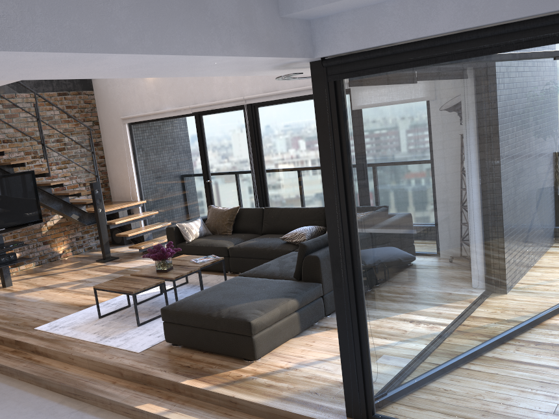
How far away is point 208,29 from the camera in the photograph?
2.30 m

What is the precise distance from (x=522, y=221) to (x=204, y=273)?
16.7ft

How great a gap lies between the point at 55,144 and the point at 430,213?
6640mm

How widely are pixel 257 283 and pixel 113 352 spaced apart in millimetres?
1371

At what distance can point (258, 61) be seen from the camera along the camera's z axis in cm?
273

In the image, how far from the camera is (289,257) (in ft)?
19.4

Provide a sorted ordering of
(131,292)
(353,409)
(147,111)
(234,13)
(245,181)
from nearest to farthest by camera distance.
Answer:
(234,13), (353,409), (131,292), (245,181), (147,111)

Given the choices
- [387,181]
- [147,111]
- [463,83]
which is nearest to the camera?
[463,83]

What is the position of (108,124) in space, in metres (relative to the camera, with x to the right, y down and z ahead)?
(-2.91, -1.44, 9.75)

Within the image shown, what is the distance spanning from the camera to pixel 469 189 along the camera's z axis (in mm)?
2751

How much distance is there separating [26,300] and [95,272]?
1.21 m

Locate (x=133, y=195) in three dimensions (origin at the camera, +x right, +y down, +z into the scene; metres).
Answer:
(-2.48, -0.24, 9.71)

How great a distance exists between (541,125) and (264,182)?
5.71 metres

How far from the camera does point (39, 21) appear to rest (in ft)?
5.64

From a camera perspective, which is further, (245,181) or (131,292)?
(245,181)

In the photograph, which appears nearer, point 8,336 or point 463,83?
point 463,83

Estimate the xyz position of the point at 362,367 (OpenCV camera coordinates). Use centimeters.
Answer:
(47, 90, 328)

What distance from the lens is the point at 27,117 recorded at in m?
7.81

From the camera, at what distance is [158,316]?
5626mm

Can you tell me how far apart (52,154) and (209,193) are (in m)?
2.31

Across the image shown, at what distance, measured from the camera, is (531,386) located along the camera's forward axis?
2.75m

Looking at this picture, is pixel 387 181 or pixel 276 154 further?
pixel 276 154

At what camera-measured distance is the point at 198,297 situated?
16.0 ft
